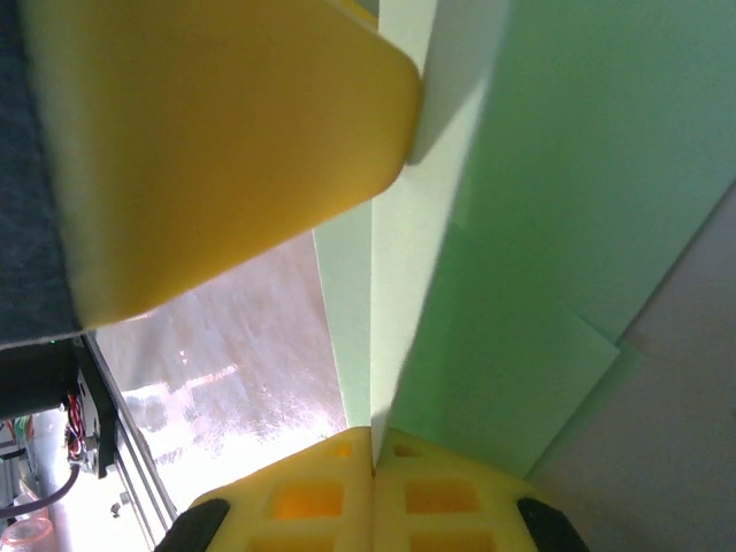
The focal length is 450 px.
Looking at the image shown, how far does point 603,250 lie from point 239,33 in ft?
0.19

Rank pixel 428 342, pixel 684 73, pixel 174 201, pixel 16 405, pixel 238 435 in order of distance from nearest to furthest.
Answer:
pixel 174 201 < pixel 684 73 < pixel 428 342 < pixel 238 435 < pixel 16 405

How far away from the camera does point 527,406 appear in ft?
0.26

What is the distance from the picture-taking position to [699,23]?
0.06 meters

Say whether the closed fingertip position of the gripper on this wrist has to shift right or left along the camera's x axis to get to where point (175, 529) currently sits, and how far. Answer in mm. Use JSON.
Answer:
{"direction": "left", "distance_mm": 25}

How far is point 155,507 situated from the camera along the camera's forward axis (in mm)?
254

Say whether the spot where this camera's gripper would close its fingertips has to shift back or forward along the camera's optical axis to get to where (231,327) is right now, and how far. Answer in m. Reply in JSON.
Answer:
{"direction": "forward", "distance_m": 0.066}

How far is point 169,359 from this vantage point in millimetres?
212

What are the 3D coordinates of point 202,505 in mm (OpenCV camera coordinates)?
(-23, 31, 63)

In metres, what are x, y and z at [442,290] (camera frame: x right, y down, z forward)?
(0.014, 0.002, 0.089)

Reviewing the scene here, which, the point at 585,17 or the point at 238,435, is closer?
the point at 585,17

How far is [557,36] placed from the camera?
0.07 meters

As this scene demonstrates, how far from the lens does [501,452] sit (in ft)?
0.27

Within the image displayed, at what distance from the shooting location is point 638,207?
0.06 m

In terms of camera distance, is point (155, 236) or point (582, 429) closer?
point (155, 236)

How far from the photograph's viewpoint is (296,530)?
5.8cm

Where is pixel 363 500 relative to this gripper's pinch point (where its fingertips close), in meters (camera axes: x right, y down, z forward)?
(-0.001, -0.004, -0.030)

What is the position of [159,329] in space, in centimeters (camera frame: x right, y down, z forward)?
(-10.1, 2.4, 21.9)

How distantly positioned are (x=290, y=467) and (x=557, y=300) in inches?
2.00

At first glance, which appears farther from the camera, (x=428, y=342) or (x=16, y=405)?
(x=16, y=405)

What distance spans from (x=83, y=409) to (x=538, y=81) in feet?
1.27

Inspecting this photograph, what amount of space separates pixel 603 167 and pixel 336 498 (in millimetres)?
64

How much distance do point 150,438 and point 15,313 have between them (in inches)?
9.61

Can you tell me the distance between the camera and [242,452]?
164mm

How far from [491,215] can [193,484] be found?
19.2cm

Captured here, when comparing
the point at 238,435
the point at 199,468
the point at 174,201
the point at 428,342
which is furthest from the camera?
the point at 199,468

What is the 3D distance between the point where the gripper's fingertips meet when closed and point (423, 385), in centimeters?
1.7
